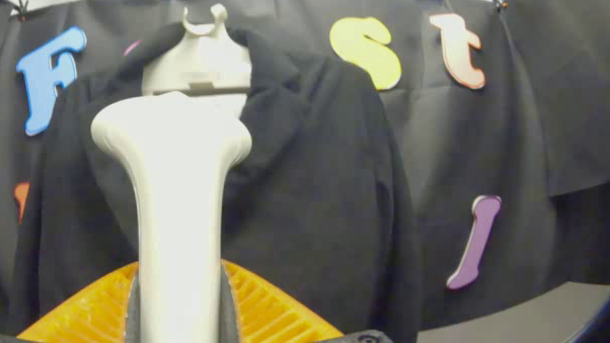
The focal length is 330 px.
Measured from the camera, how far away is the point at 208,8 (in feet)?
2.77

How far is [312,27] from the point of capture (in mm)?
855

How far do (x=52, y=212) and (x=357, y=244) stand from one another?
32.2cm

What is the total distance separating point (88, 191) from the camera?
0.28 m

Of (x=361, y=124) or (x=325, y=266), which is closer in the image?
(x=325, y=266)

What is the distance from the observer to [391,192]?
0.34m

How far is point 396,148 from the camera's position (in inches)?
14.41

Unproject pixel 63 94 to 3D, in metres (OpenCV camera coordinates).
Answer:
(-0.311, -0.114, 0.331)

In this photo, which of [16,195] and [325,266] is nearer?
[325,266]

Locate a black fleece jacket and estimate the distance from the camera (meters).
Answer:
[328, 189], 0.320 meters

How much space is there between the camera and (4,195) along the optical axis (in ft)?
2.05

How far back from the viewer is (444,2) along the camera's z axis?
915 mm

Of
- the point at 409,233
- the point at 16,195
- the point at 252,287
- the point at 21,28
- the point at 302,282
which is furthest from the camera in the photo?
the point at 21,28

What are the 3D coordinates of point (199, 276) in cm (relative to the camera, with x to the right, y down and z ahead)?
(-3.6, 4.6, 11.3)

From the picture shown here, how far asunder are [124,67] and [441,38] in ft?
3.01

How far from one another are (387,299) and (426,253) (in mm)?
541

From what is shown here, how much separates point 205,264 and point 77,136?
285 millimetres

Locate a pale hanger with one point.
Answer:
[200, 58]

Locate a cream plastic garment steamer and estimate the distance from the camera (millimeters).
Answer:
(176, 250), 114 millimeters

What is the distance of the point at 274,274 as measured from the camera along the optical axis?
11.44 inches
